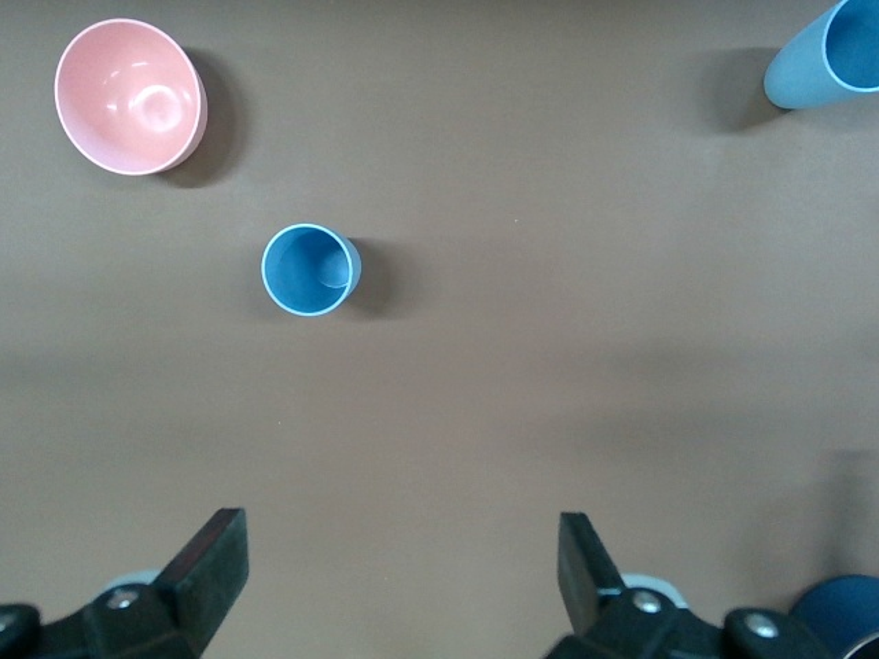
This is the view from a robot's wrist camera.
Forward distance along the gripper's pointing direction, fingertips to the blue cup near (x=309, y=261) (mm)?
395 millimetres
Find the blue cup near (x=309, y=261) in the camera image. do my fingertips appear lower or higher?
lower
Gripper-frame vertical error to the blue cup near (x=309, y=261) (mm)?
up 87 millimetres
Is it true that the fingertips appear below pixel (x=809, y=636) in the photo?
no
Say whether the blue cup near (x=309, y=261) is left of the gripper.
yes
